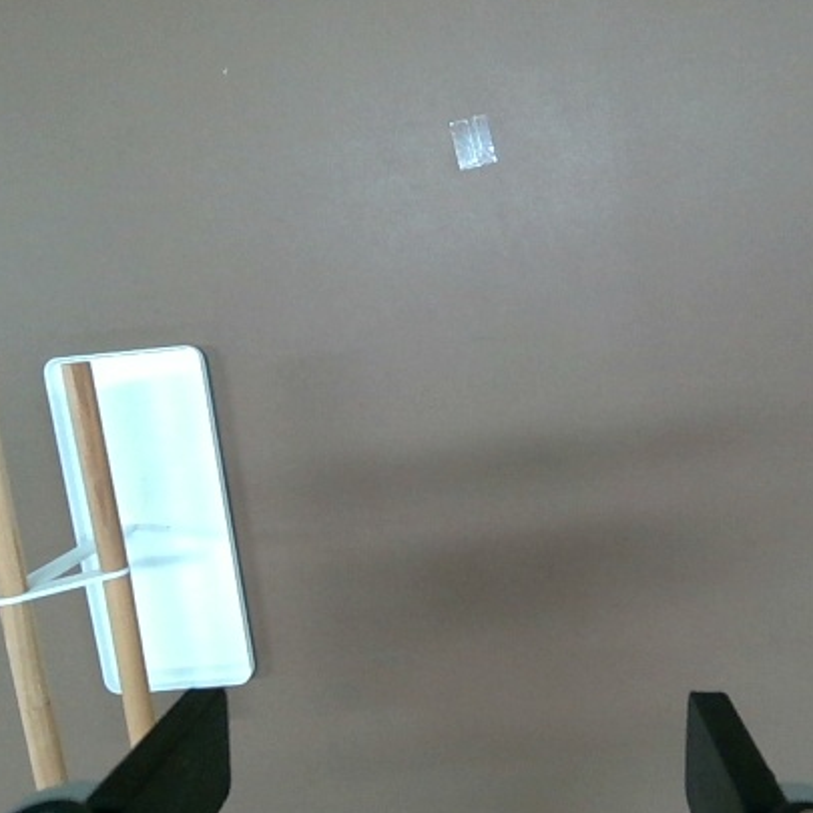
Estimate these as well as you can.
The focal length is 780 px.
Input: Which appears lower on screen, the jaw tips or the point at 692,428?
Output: The jaw tips.
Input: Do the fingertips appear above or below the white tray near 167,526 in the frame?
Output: Below.
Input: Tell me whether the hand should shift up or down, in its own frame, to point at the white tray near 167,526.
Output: Down.
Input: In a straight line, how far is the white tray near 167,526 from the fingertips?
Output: 17.0 inches.
